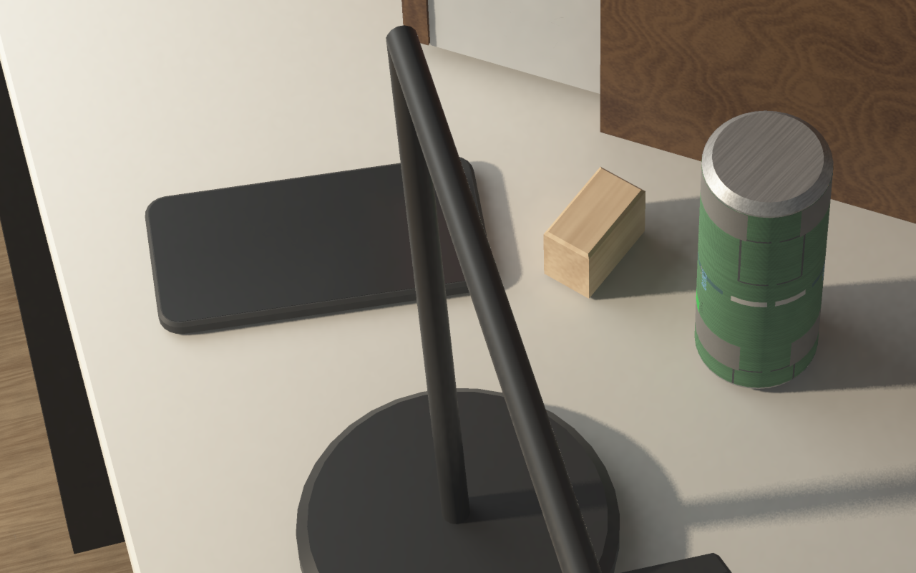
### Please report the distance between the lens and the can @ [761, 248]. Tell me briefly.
Looking through the camera, the can @ [761, 248] is about 1.5 meters away.

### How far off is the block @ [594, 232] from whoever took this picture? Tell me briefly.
Seen from the camera, the block @ [594, 232] lies at a depth of 1.6 meters.

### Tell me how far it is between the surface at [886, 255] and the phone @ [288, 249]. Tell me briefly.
The segment joining the surface at [886, 255] and the phone @ [288, 249] has a length of 0.3 meters.

